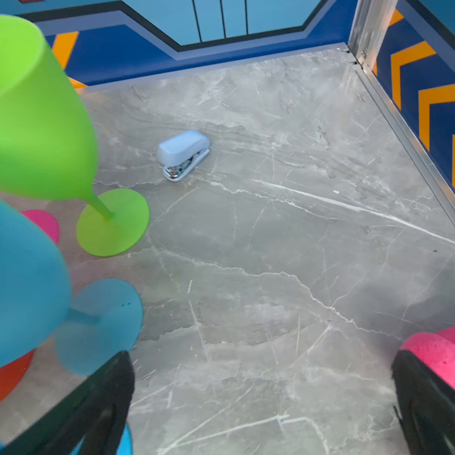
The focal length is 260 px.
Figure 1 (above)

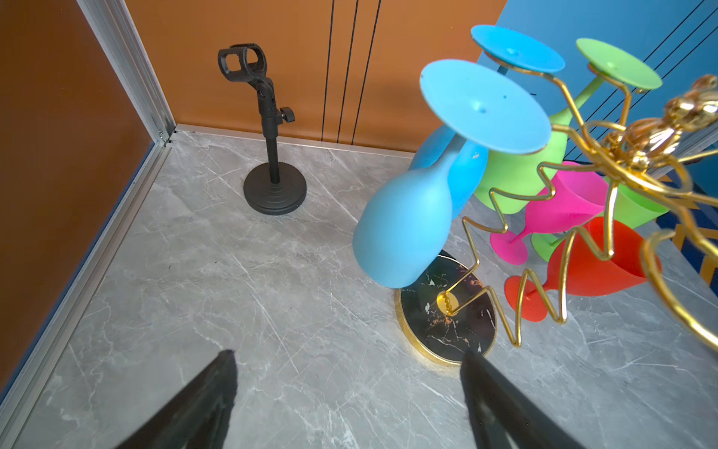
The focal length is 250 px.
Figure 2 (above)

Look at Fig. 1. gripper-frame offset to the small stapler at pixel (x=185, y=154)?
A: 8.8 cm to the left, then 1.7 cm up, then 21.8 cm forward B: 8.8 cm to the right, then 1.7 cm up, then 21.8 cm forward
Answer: A
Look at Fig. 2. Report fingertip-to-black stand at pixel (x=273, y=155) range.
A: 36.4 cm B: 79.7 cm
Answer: A
